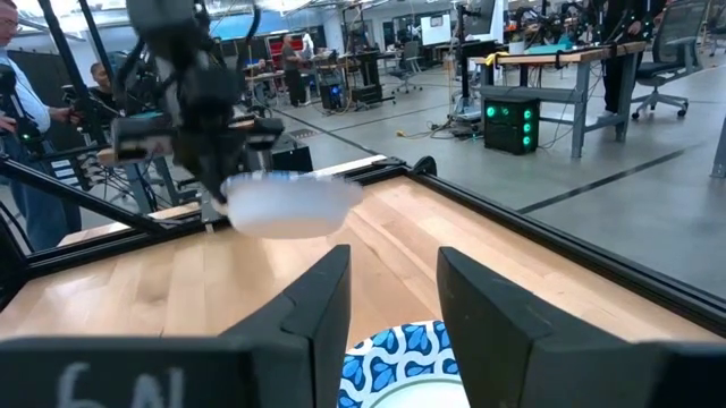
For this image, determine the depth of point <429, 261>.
~49.1 cm

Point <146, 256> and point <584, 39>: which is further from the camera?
point <584, 39>

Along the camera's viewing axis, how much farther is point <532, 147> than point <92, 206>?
~259.1 cm

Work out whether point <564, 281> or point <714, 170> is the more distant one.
point <714, 170>

